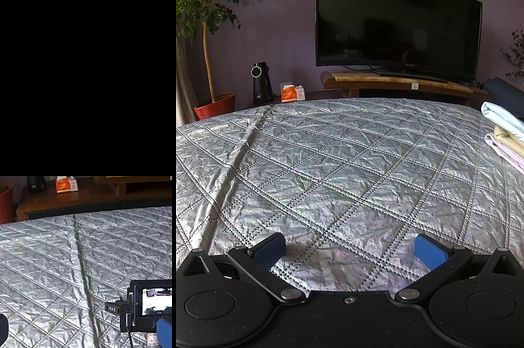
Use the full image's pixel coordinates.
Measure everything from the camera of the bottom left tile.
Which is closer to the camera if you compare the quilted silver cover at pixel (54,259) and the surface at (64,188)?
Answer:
The quilted silver cover at pixel (54,259)
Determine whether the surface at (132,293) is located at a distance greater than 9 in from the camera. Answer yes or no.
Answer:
Yes
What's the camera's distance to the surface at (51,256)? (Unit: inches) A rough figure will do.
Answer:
Approx. 24 in
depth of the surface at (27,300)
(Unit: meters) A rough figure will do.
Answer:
Approx. 0.50 m
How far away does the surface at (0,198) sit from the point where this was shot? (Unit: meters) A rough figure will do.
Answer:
Approx. 1.08 m
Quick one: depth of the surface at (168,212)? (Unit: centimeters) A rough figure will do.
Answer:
Approx. 76 cm
